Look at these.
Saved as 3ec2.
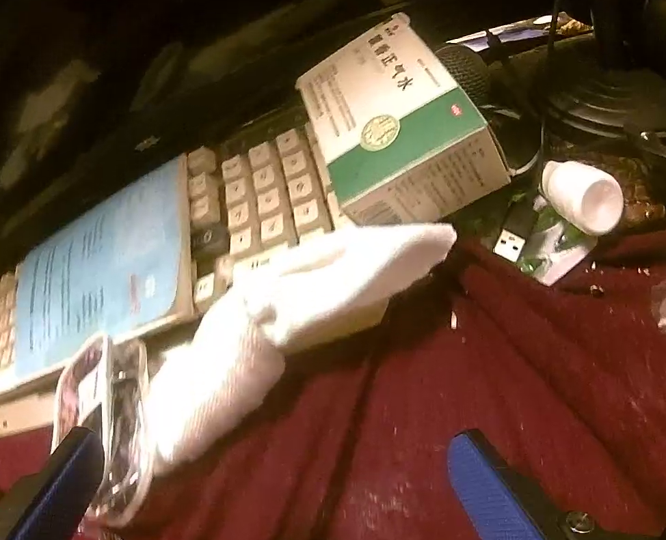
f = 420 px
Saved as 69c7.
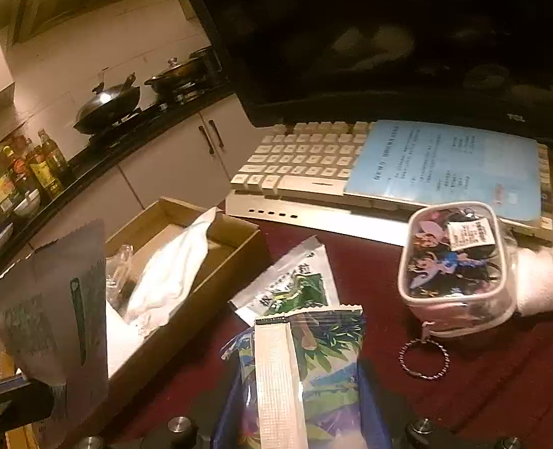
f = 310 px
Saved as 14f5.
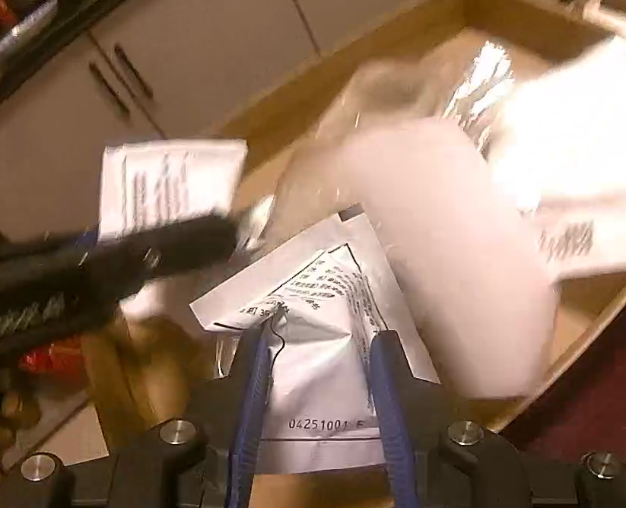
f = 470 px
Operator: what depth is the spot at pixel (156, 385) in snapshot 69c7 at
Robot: 194 mm
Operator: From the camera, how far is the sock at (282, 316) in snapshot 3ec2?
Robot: 158 mm
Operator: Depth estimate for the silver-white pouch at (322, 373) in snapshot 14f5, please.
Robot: 119 mm
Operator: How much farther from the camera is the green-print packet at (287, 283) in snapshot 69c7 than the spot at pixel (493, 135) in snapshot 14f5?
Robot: 32 mm
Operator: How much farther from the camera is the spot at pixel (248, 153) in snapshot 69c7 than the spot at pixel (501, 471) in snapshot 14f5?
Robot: 1246 mm
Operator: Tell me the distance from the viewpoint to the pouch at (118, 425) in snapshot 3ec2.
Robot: 151 mm
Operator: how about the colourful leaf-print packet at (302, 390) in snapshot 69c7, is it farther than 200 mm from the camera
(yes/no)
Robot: no
